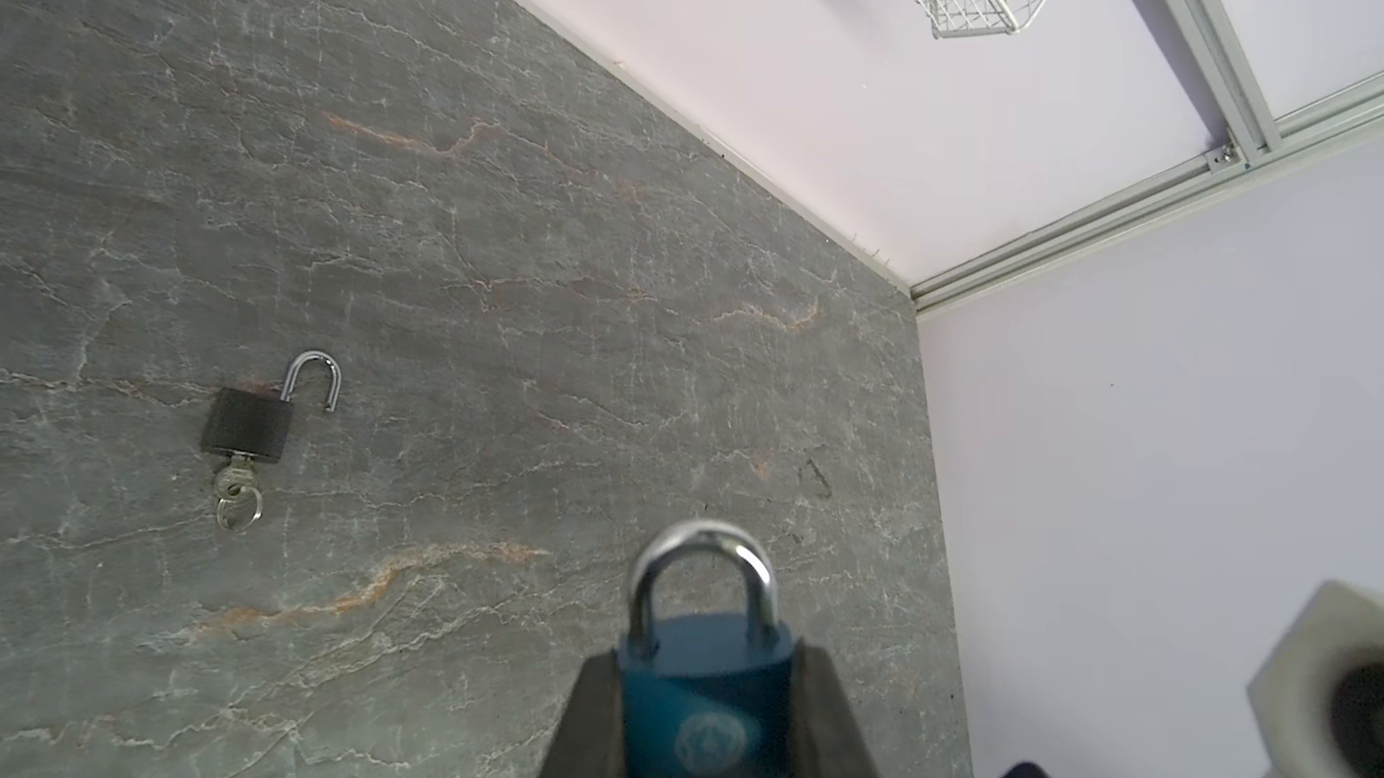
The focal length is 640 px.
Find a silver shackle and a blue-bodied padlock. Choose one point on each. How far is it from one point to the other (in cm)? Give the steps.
Silver shackle: at (690, 538), depth: about 8.8 cm
Blue-bodied padlock: at (702, 665), depth: about 8.8 cm
Difference across the image: about 1.6 cm
Depth difference = 8.8 - 8.8 = 0.0 cm
Distance = sqrt(difference across the image^2 + depth difference^2) = sqrt(1.6^2 + 0.0^2) = 1.6 cm
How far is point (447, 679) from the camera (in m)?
0.34
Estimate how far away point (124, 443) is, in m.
0.29
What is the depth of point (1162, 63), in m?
0.61
